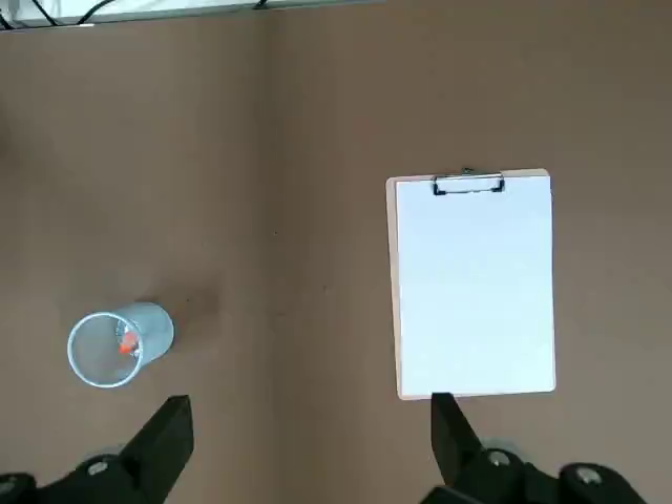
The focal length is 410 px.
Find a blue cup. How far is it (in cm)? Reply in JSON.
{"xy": [113, 344], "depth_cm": 53.3}
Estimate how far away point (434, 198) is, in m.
0.56
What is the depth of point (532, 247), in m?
0.56
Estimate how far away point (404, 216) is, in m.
0.56
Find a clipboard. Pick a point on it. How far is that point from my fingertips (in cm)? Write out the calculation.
Where the fingertips would meet: at (315, 396), depth ≈ 15.6 cm
Clipboard: at (473, 287), depth ≈ 56.5 cm
Forward = object depth - fingertip depth = 56.5 - 15.6 = 40.9 cm
Right of the fingertips ≈ 19.7 cm
Down from the fingertips ≈ -0.8 cm
Distance = √(forward² + right² + down²) = √(40.9² + 19.7² + (-0.8)²) = 45.4 cm
